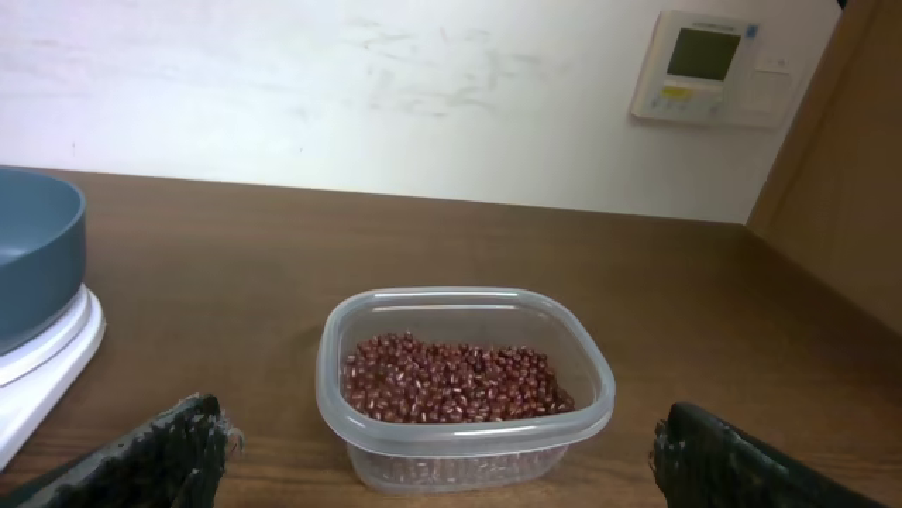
Prompt: Should you shift left or right to be lined up with the bowl at 42,202? Use a full sentence.
Response: Horizontally, the bowl at 42,202 is offset from the gripper to the left.

Prompt: Tell the distance of the fingers tips to the scale at 42,366. Use a full sentence.
Response: The scale at 42,366 lies roughly 30.1 cm from the fingertips.

Prompt: Distance of the bowl at 42,202 from the lens? Use a full sentence.
Response: The bowl at 42,202 appears at a camera distance of 31.7 cm.

